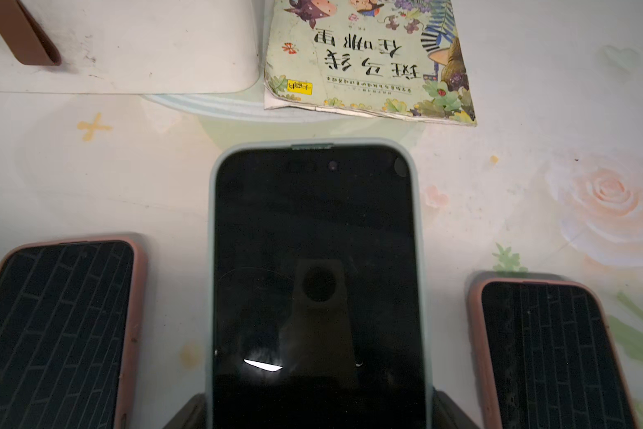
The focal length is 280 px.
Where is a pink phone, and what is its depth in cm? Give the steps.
Pixel: (559, 416)
Edges: (481, 386), (620, 366)
Size in pixels = √((620 - 481)² + (386 - 366)²) = 140 px
Physical size ≈ 7.5 cm
Depth = focal length × physical size / size in pixels = 280 × 7.5 / 140 = 15.0 cm
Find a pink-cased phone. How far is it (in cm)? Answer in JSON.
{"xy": [127, 366], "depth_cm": 13.9}
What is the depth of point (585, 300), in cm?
16.0
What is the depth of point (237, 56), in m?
0.193
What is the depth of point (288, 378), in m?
0.091
